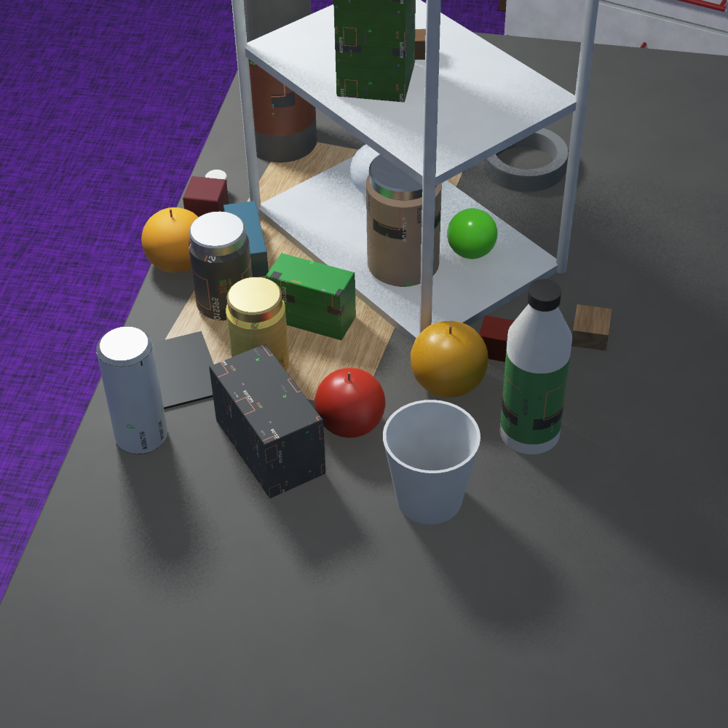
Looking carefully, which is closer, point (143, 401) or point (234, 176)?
point (143, 401)

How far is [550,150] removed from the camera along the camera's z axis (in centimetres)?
172.7

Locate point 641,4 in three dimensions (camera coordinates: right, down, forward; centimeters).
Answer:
(55.4, -71.8, 279.1)

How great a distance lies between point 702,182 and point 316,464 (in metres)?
0.646

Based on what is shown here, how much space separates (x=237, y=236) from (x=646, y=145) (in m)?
0.577

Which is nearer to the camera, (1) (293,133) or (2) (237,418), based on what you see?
(2) (237,418)

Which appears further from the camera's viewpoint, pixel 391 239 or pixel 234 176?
pixel 234 176

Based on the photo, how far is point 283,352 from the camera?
1449mm

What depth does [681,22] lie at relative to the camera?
9.128 ft

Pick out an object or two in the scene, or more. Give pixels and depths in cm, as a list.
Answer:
- cube [496,336]: 146.6 cm
- box [315,295]: 147.7 cm

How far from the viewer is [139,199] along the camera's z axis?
2.854 metres

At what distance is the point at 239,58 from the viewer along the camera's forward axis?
59.15 inches

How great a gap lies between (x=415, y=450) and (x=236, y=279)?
11.39 inches

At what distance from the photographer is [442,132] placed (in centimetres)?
138.4

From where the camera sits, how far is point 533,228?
1638 mm

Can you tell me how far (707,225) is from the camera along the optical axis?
1.637 m

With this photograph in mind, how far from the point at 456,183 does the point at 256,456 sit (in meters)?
0.517

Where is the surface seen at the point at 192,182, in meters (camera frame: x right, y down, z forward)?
(-0.201, -0.213, 1.640)
